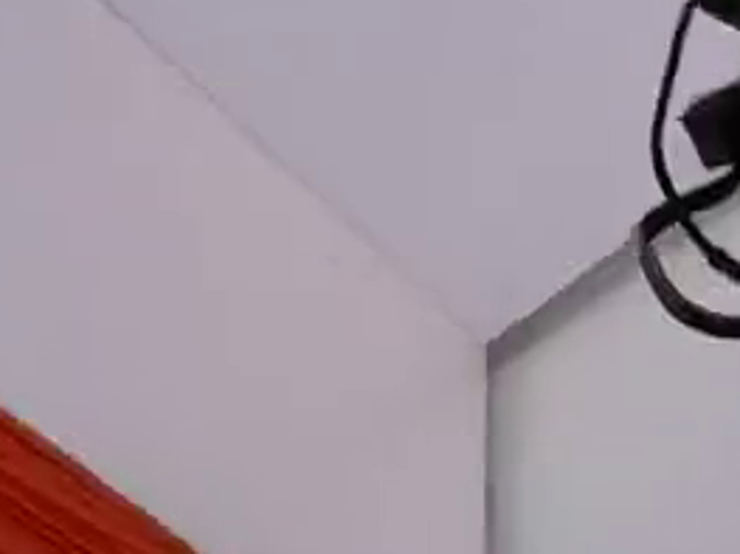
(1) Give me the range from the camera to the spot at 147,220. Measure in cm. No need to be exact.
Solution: 74 cm
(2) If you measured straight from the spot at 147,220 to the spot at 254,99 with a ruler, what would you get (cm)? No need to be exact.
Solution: 19 cm
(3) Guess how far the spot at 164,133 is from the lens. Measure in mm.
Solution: 815 mm
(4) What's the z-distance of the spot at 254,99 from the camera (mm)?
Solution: 889 mm
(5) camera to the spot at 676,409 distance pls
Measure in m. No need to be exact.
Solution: 0.80 m
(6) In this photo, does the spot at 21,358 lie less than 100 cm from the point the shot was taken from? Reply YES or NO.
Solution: YES
